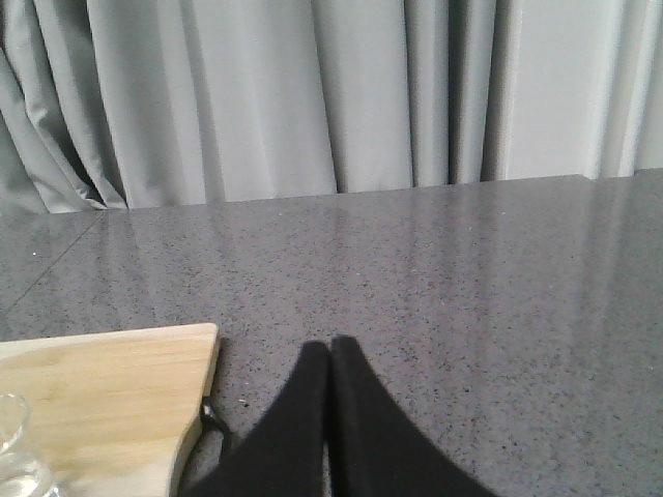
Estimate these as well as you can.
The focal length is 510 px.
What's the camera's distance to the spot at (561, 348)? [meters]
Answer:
0.375
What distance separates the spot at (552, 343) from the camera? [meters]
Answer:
0.381
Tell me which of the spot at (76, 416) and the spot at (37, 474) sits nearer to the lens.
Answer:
spot at (37, 474)
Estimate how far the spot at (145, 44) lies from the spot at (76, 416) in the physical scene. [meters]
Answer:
0.488
